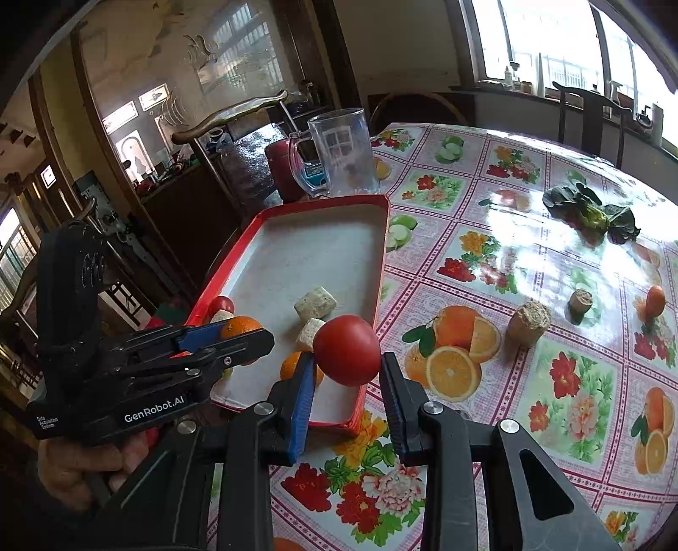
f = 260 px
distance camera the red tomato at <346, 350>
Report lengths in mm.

approximately 108 mm

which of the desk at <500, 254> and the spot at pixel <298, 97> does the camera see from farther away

the spot at pixel <298, 97>

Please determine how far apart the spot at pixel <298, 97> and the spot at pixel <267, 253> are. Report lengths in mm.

approximately 1324 mm

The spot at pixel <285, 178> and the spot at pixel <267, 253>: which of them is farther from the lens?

the spot at pixel <285, 178>

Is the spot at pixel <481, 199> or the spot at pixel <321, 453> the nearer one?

the spot at pixel <321, 453>

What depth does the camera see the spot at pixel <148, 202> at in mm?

approximately 842 mm

